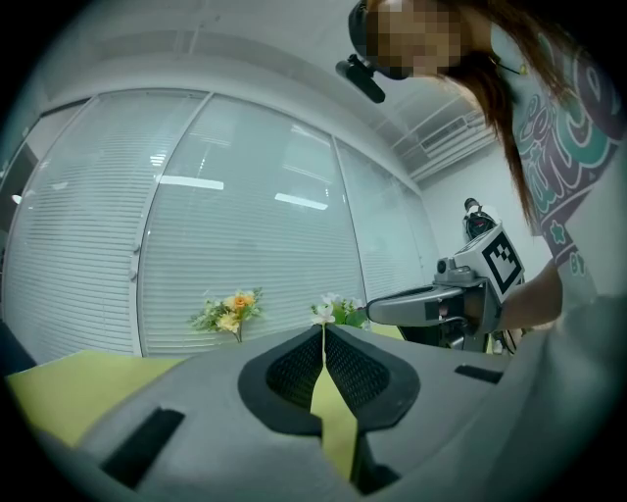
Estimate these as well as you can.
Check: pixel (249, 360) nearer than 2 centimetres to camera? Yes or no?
no
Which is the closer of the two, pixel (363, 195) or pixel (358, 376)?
pixel (358, 376)
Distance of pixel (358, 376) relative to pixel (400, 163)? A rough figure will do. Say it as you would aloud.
two hundred ninety-five centimetres
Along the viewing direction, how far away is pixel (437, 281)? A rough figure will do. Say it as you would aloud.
seventeen centimetres
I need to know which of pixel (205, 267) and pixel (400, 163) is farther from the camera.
pixel (400, 163)
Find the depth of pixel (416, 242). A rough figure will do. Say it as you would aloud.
one hundred fifty-seven centimetres
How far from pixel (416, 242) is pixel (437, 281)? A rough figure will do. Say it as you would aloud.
one hundred seventy-two centimetres
